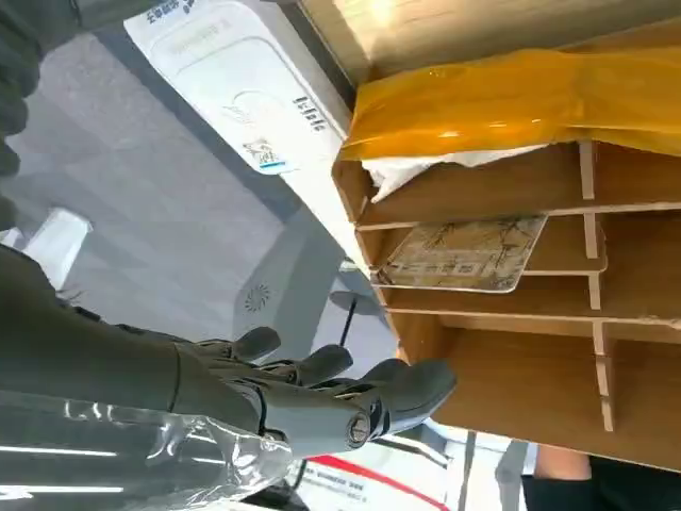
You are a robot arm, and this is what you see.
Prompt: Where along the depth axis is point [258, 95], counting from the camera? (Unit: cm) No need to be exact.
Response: 24 centimetres.

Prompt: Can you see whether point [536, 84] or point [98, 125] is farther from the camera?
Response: Point [98, 125].

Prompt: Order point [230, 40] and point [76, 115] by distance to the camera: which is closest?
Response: Point [230, 40].

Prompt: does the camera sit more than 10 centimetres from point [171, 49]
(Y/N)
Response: Y.

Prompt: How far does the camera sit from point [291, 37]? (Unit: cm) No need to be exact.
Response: 21 centimetres.

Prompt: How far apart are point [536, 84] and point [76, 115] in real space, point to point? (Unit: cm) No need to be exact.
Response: 194 centimetres.

